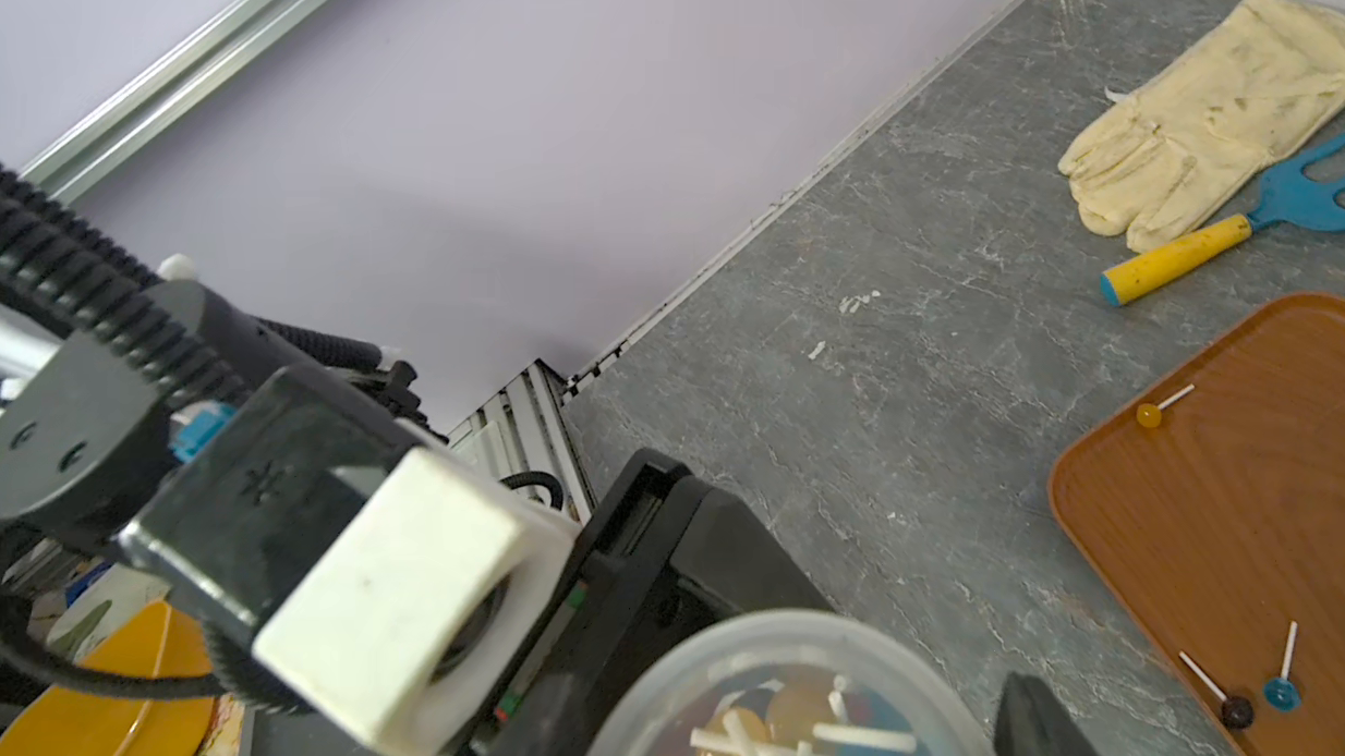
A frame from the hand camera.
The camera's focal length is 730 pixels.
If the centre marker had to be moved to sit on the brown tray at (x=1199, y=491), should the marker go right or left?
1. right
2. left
1
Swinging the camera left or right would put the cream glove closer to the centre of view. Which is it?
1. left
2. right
2
